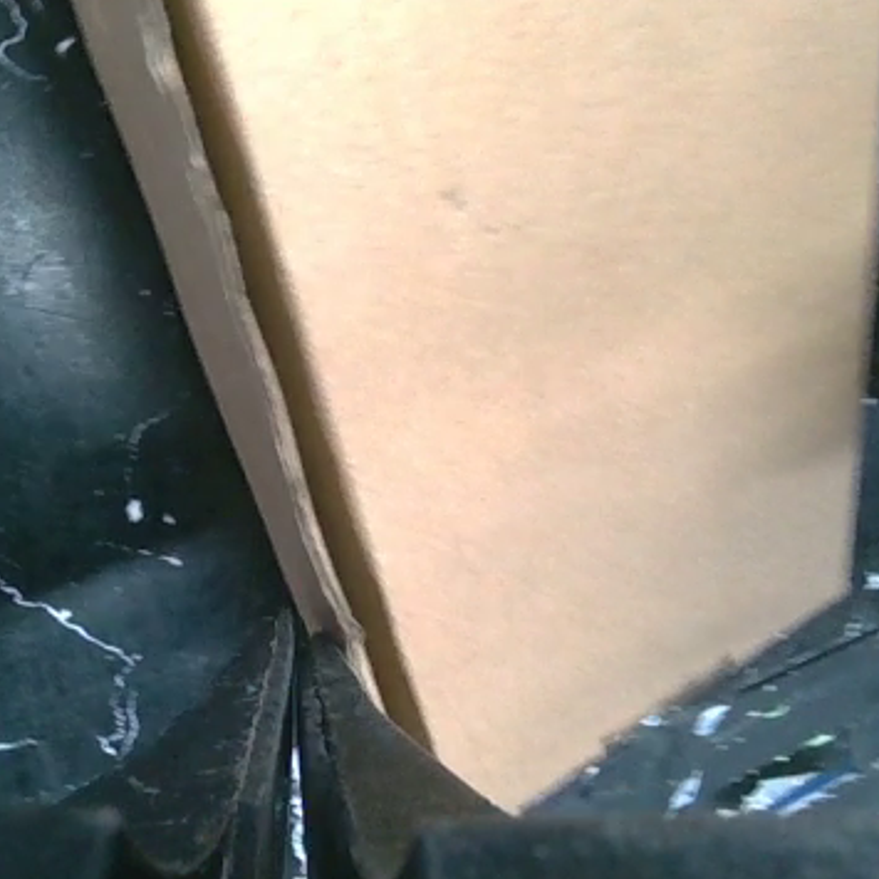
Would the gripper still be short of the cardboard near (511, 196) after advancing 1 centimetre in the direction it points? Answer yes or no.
yes
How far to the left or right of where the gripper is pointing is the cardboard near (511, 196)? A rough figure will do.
right 3 centimetres
